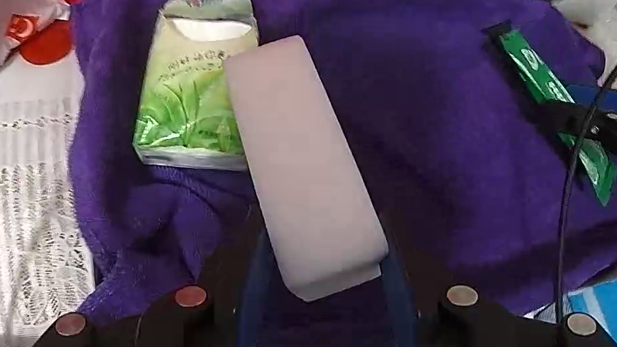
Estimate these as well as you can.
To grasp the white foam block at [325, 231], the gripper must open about 2.8 cm.
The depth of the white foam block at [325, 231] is 10.1 cm.
